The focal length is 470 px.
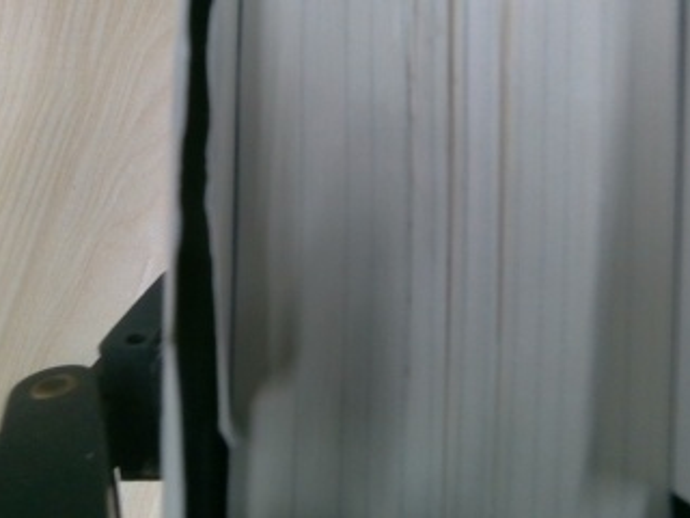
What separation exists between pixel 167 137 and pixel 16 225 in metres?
0.092

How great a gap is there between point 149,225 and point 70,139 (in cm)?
6.4

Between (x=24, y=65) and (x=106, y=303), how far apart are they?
0.137 m

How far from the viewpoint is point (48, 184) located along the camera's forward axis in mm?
237

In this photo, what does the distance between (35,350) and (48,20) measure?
178mm

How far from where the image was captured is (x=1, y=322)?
22.9 cm

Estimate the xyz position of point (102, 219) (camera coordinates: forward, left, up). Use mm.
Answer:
(238, 128, 21)

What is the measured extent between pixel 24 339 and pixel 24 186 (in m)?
0.081

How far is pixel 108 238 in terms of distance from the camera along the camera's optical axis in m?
0.238

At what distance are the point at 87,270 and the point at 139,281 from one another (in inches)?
1.09

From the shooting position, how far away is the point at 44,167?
0.237 metres

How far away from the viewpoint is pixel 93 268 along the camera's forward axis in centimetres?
23.6

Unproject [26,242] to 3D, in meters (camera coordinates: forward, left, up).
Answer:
(0.234, 0.167, 0.009)

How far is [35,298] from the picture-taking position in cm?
23.2

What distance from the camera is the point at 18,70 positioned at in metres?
0.239

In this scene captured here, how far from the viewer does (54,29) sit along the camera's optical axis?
9.55 inches

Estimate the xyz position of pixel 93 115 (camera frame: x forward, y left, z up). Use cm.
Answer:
(24.2, 13.5, 7.7)

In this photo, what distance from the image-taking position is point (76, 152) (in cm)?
23.9
